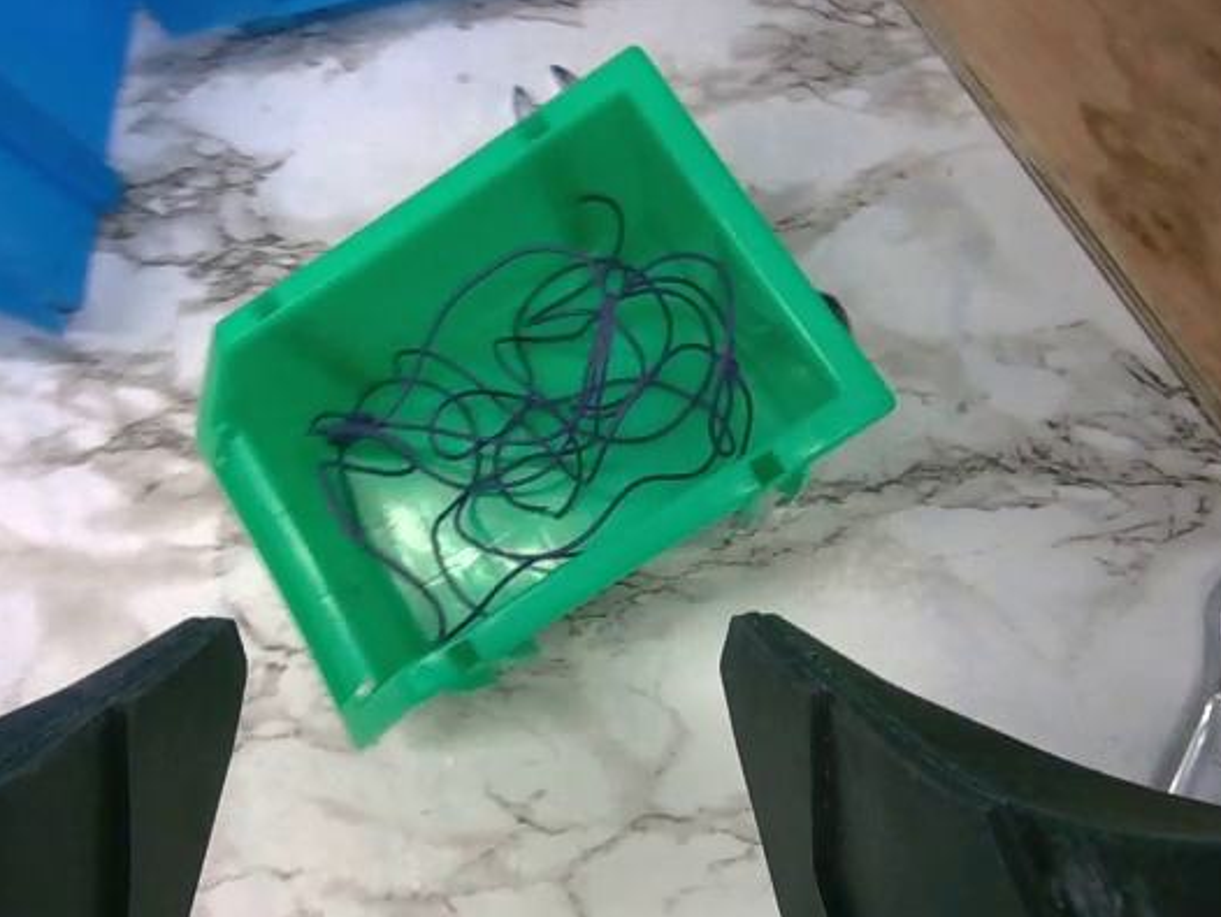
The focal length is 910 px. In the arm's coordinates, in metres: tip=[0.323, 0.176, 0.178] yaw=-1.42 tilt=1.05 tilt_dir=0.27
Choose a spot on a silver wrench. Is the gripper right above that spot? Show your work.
Silver wrench: at (1212, 755)
Going straight down, the gripper lands at: (602, 651)
Offset right in the image ~ 0.177 m
Offset up in the image ~ -0.033 m
Image right, in the arm's axes = (cos(yaw), sin(yaw)) = (cos(-1.42), sin(-1.42)) = (0.150, -0.989)
Image up, in the arm's axes = (-sin(yaw), cos(yaw)) = (0.989, 0.150)
Move = offset right * image right + offset up * image up = 0.177 * (0.150, -0.989) + (-0.033) * (0.989, 0.150) = (-0.006, -0.180) m
Goal = tip + move = (0.323, 0.176) + (-0.006, -0.180) = (0.317, -0.004) m
Distance to move = sqrt((-0.006)**2 + (-0.180)**2) = 0.180 m
Lined up (within 0.02 m)? 0.180 >= 0.02, so no
